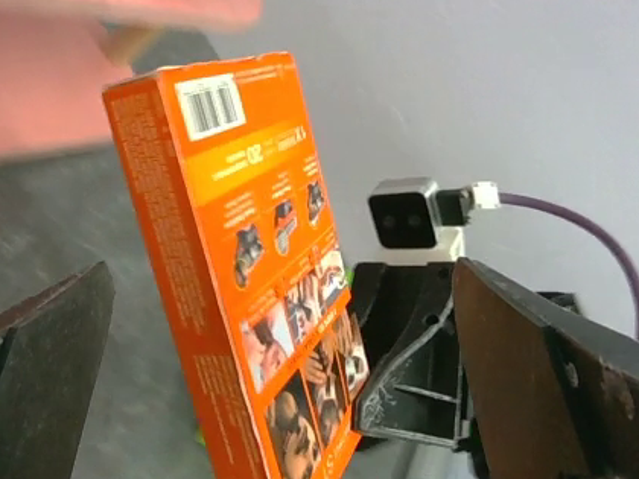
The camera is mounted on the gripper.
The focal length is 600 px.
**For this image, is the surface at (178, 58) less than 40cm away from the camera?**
Nope.

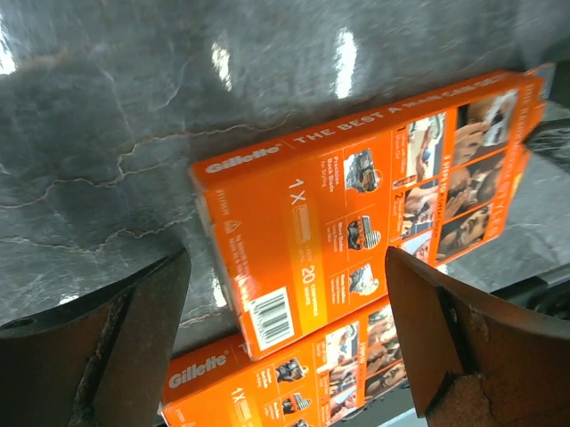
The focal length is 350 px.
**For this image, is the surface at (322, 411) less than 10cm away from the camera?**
Nope.

